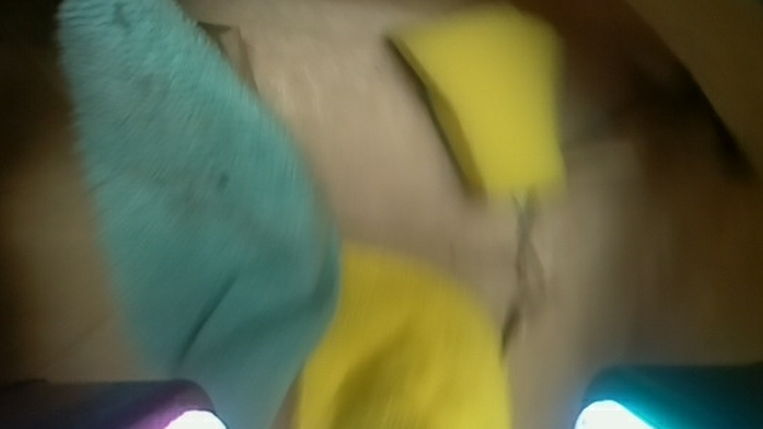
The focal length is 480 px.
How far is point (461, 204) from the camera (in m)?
0.158
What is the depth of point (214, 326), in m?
0.143
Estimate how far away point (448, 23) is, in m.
0.123
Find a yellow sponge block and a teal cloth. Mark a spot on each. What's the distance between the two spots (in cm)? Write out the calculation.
Yellow sponge block: at (492, 96), depth: about 12.9 cm
Teal cloth: at (195, 195), depth: about 13.3 cm
Offset across the image: about 8.7 cm
Depth offset = 13.3 - 12.9 = 0.4 cm
Distance = sqrt(offset across the image^2 + depth offset^2) = sqrt(8.7^2 + 0.4^2) = 8.7 cm
